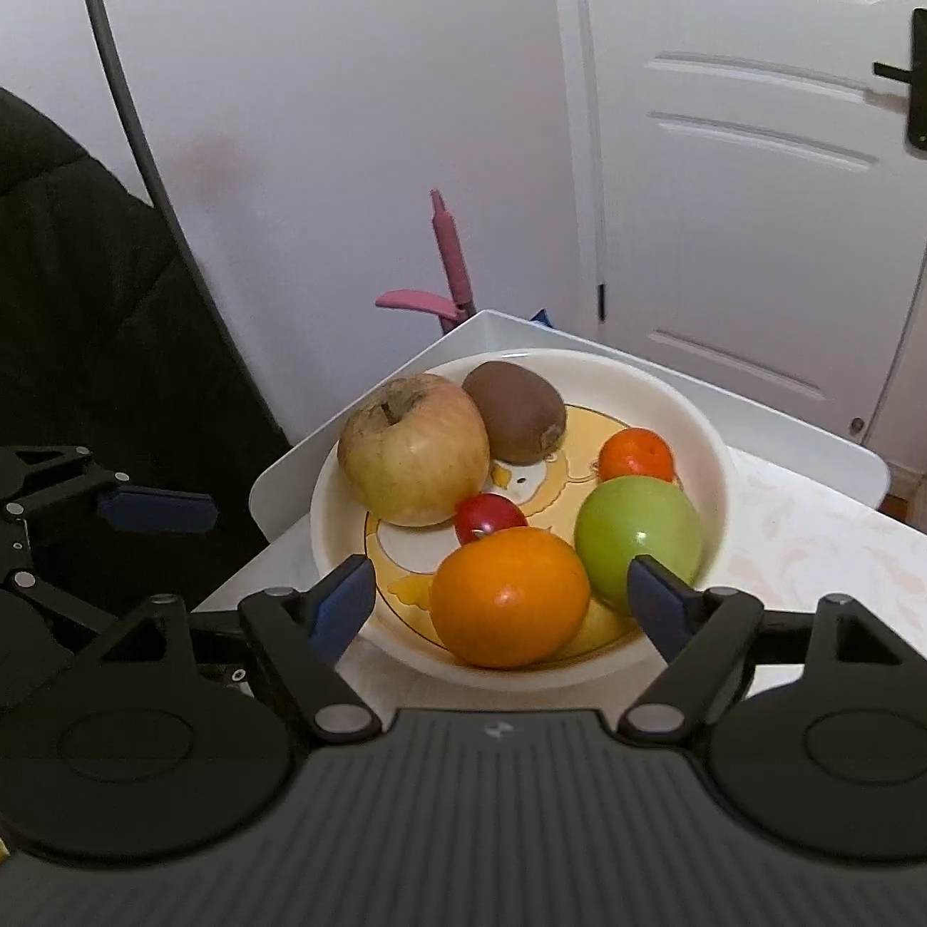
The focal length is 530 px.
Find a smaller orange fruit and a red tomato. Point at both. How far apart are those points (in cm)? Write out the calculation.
Smaller orange fruit: at (634, 452), depth ≈ 24.6 cm
Red tomato: at (483, 513), depth ≈ 23.3 cm
Gap across the image ≈ 7.5 cm
Depth gap = 24.6 - 23.3 = 1.3 cm
Distance = √(gap across the image² + depth gap²) = √(7.5² + 1.3²) = 7.6 cm
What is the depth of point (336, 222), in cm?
74.2
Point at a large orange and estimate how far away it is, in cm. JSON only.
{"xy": [511, 593], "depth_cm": 17.7}
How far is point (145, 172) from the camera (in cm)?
33.6
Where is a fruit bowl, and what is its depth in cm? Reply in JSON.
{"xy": [606, 393], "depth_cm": 30.4}
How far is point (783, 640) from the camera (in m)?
0.084
